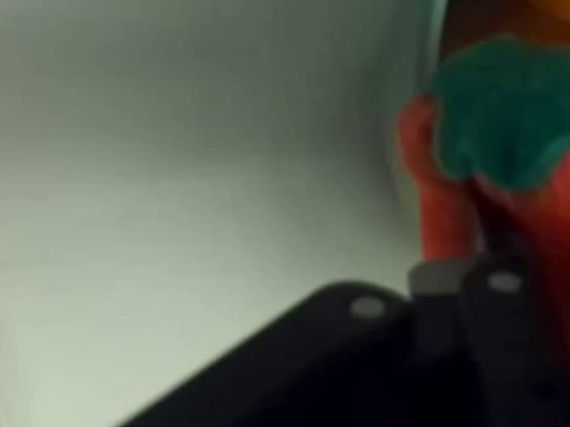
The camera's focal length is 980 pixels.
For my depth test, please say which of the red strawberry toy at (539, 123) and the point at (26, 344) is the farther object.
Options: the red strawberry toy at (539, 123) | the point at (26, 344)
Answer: the point at (26, 344)
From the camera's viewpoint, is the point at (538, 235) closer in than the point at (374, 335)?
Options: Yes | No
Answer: No
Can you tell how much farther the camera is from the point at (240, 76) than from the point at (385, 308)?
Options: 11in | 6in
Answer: 6in
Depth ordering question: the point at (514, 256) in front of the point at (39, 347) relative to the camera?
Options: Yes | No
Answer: Yes
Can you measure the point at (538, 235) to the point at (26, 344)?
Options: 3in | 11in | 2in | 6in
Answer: 6in
